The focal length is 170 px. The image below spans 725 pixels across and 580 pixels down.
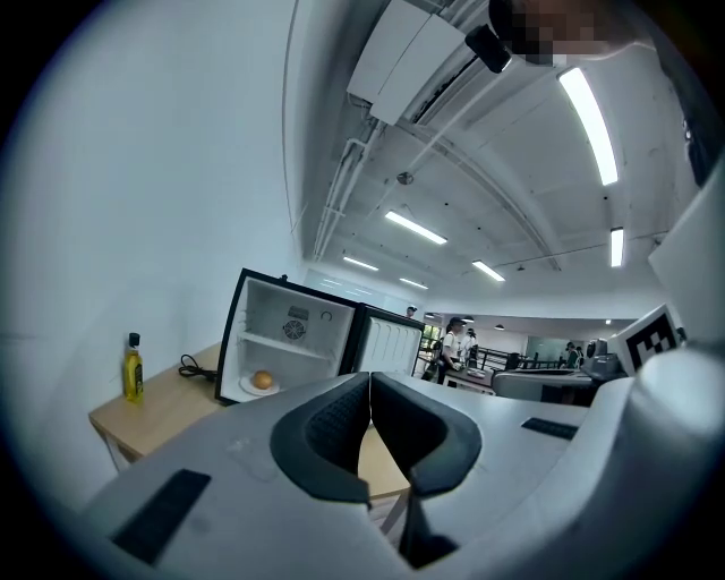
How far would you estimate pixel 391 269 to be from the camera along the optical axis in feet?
17.02

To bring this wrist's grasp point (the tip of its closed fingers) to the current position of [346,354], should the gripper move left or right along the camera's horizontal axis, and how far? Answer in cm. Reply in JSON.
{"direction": "left", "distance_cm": 7.2}

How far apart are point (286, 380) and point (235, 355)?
262mm

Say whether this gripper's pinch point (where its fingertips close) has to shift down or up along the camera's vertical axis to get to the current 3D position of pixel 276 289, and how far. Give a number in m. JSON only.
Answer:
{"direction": "up", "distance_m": 0.050}

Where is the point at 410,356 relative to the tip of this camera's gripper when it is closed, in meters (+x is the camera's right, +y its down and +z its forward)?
(0.192, 0.251, 0.612)

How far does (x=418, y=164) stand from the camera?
85.22 inches

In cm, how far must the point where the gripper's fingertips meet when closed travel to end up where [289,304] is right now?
66.7

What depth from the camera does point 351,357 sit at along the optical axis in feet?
1.68

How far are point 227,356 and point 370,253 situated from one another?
4.88 metres

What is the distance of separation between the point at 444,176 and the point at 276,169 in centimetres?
236.3

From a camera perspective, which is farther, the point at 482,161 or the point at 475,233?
the point at 475,233

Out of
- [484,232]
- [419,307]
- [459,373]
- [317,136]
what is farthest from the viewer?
[419,307]

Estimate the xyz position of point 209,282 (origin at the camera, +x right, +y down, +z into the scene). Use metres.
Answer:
(-0.772, -0.027, 0.670)

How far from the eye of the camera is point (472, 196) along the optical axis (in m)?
2.36

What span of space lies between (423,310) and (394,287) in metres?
1.20

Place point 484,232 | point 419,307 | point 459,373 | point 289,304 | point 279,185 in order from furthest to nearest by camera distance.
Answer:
1. point 419,307
2. point 484,232
3. point 459,373
4. point 279,185
5. point 289,304

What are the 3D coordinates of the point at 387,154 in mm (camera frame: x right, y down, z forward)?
(327, -1984, 2151)

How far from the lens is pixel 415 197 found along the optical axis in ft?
9.34

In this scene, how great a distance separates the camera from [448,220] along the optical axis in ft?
10.30

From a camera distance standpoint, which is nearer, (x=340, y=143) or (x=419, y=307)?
(x=340, y=143)

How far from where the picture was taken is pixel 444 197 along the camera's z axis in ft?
8.59

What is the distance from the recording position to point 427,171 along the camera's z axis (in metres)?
2.23

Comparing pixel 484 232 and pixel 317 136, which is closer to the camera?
pixel 317 136

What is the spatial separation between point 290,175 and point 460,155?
1875mm

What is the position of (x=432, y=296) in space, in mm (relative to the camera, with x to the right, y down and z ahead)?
(2143, 260, 5326)

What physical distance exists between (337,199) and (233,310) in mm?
2402

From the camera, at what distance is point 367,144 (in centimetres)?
137.7
